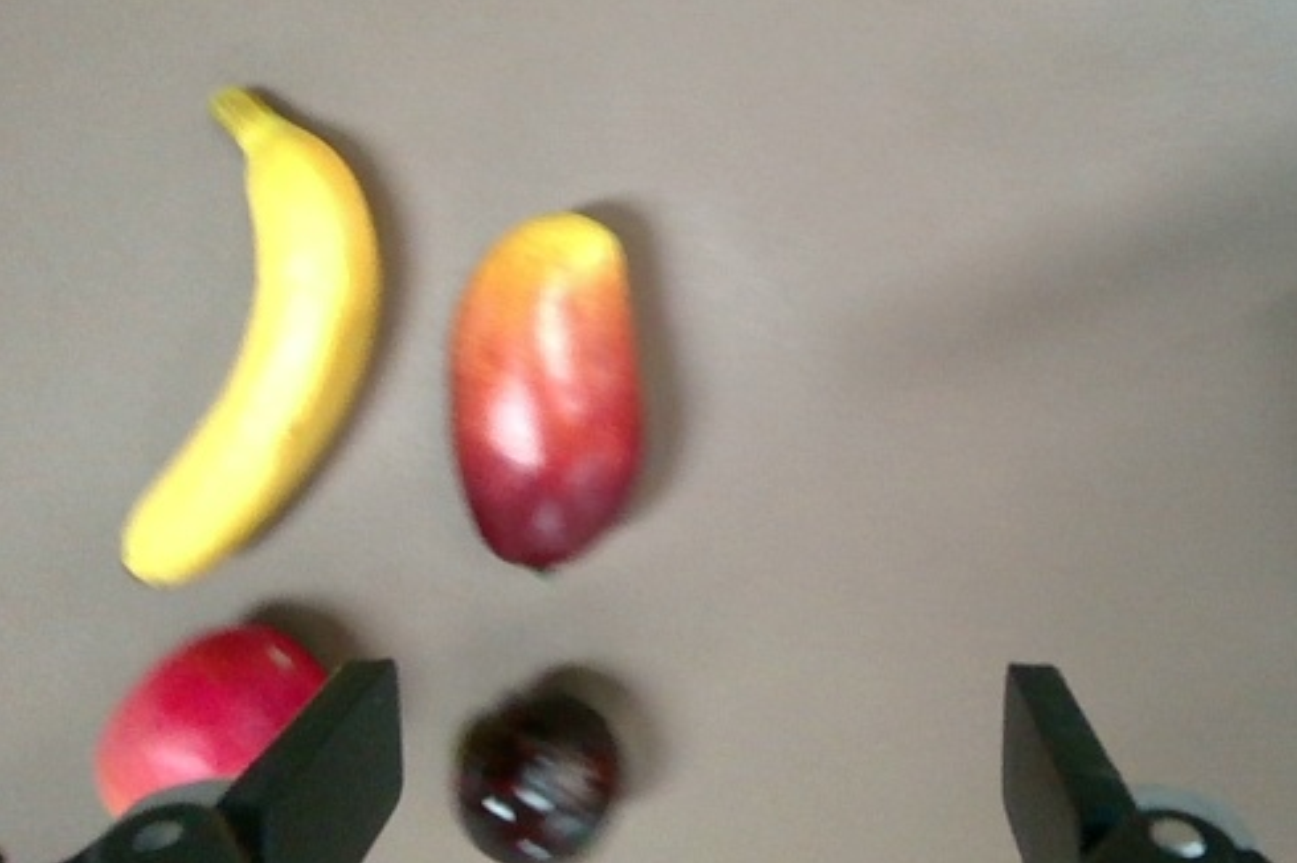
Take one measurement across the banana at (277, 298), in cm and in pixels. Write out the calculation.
Actual span ≈ 16.2 cm
Edge pixels: (223, 558), (312, 132)
Span in pixels = √((312 - 223)² + (558 - 132)²) = 435 px
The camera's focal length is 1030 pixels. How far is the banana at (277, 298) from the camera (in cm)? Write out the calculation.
Distance from the camera = focal length · actual span / span in pixels = 1030 · 16.2 / 435 = 38.4 cm
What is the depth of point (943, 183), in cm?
35.4
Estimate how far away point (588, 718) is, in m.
0.372
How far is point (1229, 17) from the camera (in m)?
0.334
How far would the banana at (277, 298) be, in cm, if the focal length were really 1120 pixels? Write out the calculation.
Distance from the camera = focal length · actual span / span in pixels = 1120 · 16.2 / 435 = 41.7 cm
